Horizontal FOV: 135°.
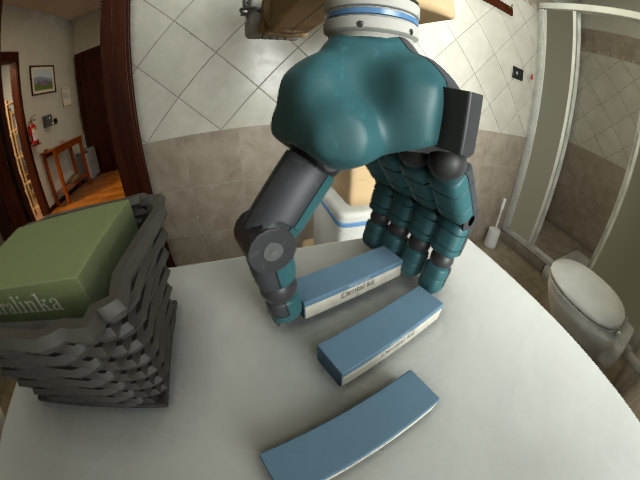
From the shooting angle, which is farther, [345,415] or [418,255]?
[418,255]

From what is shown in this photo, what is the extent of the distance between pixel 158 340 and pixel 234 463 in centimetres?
9.1

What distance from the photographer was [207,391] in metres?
0.162

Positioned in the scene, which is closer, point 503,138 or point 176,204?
point 176,204

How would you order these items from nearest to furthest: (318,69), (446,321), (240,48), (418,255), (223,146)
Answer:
(318,69) → (446,321) → (418,255) → (240,48) → (223,146)

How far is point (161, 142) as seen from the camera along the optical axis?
93.2 centimetres

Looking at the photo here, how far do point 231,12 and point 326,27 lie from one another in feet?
3.338

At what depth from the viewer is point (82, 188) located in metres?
3.014

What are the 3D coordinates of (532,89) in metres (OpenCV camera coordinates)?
(1.451, -1.028, 1.256)

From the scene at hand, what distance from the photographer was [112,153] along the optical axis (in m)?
3.452

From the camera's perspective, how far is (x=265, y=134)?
105.4cm

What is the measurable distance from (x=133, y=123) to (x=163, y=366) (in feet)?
3.519

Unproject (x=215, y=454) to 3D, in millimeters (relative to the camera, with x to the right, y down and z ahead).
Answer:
(-65, 133, 123)

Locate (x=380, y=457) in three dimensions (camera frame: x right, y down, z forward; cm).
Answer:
(3.7, 13.2, 12.6)

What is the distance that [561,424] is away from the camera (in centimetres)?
11.4

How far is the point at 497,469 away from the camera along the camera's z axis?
0.338ft

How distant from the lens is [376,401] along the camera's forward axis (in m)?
0.142

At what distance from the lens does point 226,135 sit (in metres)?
1.008

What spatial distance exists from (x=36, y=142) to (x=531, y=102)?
495.8 centimetres

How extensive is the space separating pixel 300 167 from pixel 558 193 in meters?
2.872

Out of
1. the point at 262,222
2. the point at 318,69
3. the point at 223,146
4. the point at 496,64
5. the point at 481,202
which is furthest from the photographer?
the point at 481,202

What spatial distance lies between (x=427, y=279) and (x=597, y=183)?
2.611 meters

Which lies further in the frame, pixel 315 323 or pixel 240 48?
pixel 240 48
